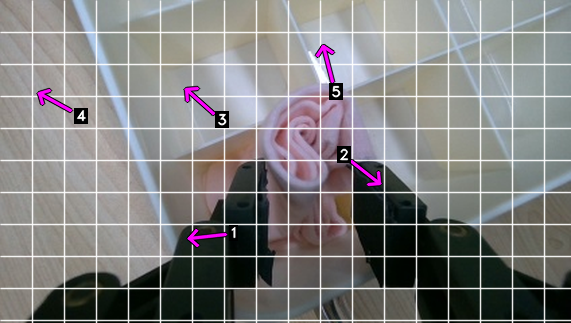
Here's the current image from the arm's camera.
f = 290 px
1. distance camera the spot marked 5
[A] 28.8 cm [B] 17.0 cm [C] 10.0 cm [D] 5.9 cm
B
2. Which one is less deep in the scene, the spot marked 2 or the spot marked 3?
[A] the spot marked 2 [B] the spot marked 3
A
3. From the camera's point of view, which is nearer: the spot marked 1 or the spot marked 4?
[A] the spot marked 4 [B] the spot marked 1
B
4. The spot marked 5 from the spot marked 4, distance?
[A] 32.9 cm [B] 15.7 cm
B
